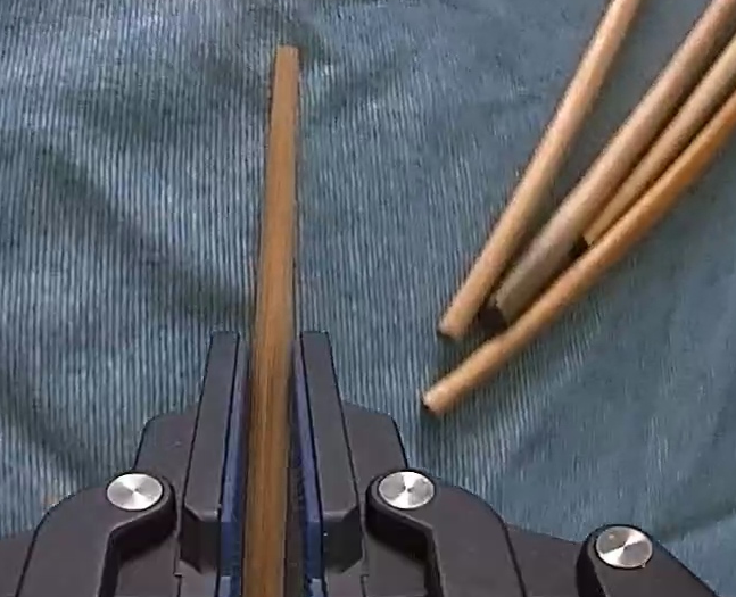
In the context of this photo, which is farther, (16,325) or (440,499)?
(16,325)

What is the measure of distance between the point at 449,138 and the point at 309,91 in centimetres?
3.3

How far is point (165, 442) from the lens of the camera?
9.1cm

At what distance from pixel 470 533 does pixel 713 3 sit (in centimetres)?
19.5

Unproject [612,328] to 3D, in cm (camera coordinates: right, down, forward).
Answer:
(5.9, 0.9, 16.1)

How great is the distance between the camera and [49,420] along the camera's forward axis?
0.115 m

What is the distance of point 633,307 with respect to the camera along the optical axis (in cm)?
16.4

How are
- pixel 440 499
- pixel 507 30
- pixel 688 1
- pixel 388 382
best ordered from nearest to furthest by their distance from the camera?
1. pixel 440 499
2. pixel 388 382
3. pixel 507 30
4. pixel 688 1

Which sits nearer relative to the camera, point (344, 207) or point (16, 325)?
point (16, 325)

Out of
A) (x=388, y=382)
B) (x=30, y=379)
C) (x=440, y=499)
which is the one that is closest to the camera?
(x=440, y=499)

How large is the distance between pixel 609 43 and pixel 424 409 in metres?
0.107

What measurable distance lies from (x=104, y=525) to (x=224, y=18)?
0.354 feet

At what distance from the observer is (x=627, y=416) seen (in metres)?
0.159

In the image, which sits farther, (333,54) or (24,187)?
(333,54)

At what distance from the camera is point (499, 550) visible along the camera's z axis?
7.4 centimetres

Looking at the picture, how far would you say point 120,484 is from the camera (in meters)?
0.079

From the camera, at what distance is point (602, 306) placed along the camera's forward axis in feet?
0.527

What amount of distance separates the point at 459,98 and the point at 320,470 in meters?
0.099

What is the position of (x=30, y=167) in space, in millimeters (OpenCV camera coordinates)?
(-64, -23, 119)

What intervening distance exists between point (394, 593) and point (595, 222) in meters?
0.111

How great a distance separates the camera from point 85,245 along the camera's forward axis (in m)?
0.122

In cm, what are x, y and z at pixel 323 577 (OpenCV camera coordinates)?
(-0.4, 3.2, 7.5)

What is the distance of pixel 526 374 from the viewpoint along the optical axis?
151 millimetres
